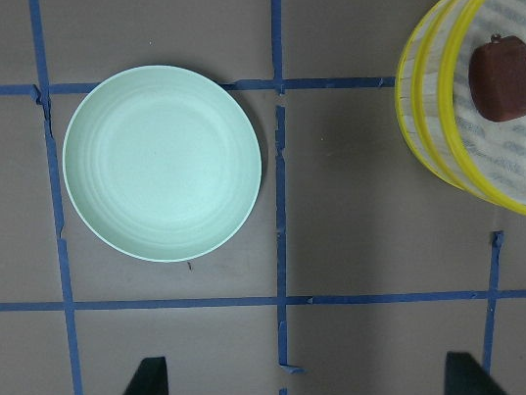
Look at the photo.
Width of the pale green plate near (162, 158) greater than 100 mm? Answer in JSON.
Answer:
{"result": true}
